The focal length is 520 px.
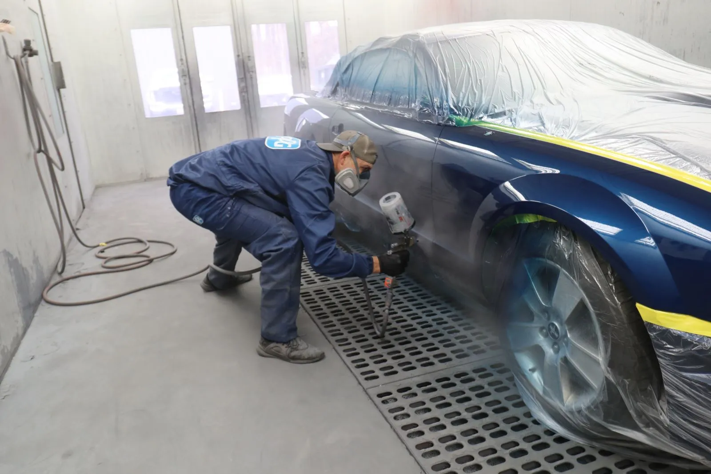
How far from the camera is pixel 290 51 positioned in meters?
6.63

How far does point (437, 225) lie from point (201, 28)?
16.8 feet

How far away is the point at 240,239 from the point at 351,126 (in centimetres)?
96

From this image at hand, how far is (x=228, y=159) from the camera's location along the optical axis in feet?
8.21

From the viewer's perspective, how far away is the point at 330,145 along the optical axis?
2.44 meters

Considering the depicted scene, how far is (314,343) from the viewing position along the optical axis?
2510 mm

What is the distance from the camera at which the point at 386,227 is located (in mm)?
2668

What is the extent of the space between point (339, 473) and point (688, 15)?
3524mm

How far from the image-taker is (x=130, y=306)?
3016 mm

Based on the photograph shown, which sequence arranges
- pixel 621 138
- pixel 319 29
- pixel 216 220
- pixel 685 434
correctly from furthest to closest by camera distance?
1. pixel 319 29
2. pixel 216 220
3. pixel 621 138
4. pixel 685 434

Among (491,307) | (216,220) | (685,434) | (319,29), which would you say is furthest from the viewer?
(319,29)

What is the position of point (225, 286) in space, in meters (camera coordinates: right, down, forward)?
(-0.78, 0.30, 3.15)

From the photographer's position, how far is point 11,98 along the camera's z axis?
317 cm

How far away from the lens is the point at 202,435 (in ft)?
6.23

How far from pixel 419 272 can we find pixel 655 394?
1253 millimetres

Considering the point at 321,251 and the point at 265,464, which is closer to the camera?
the point at 265,464

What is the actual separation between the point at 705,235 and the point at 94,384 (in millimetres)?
2301

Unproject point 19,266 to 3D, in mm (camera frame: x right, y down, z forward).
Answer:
(-1795, 159, 2799)

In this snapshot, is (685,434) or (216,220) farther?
(216,220)

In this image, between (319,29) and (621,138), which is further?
(319,29)

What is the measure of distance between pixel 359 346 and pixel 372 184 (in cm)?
85

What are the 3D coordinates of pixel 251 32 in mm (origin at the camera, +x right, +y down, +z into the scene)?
(-1272, -2511, 6418)

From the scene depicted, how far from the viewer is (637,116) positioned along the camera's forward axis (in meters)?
1.80
